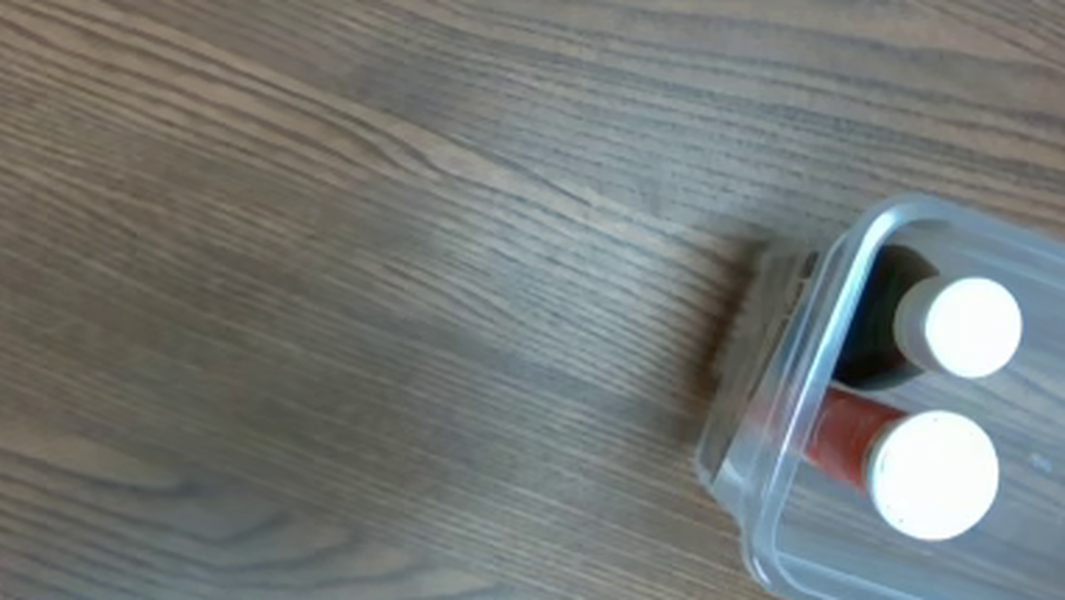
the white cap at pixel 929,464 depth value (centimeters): 23.7
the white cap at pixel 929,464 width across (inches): 1.4
